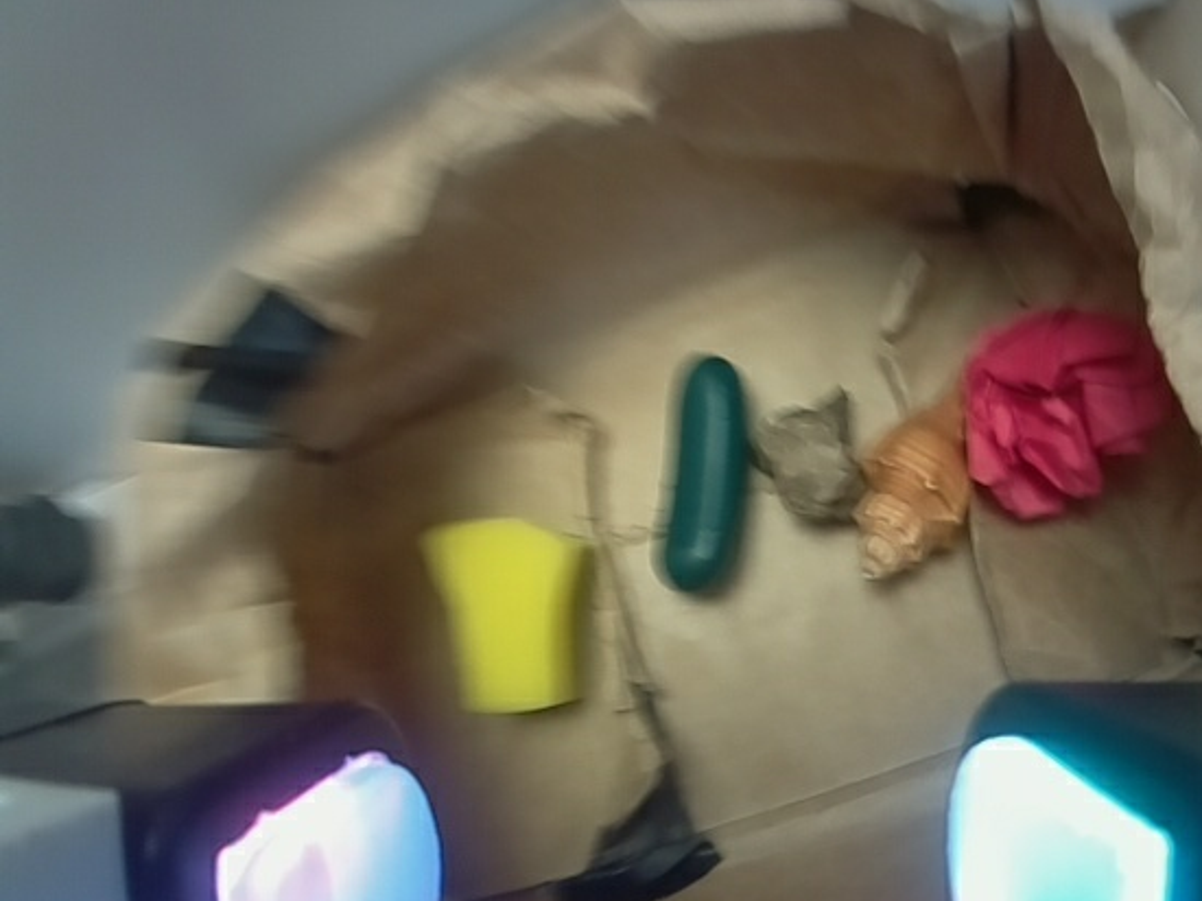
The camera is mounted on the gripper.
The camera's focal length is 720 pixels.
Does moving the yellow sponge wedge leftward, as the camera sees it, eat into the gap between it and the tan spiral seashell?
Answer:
no
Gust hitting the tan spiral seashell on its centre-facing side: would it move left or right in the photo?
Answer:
right
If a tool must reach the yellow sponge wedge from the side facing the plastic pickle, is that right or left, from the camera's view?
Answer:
right
